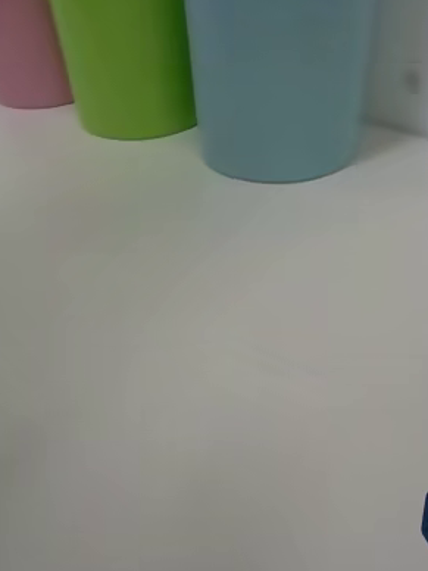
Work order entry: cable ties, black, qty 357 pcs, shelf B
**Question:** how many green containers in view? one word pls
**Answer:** One

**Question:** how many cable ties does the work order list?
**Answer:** The work order lists 357 pcs of cable ties.

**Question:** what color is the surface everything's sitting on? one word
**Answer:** White

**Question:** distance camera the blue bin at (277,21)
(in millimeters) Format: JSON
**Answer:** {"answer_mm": 442}

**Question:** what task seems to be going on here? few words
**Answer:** Unclear, maybe approaching some containers

